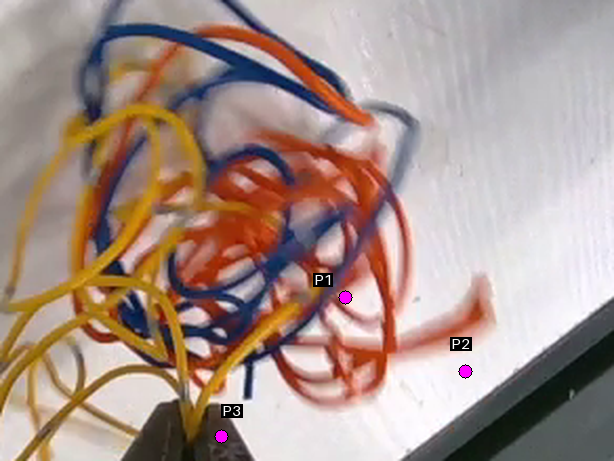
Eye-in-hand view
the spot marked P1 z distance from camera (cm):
20.4
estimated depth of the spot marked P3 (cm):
12.0
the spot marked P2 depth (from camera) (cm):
26.5
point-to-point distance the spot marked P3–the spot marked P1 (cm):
8.7
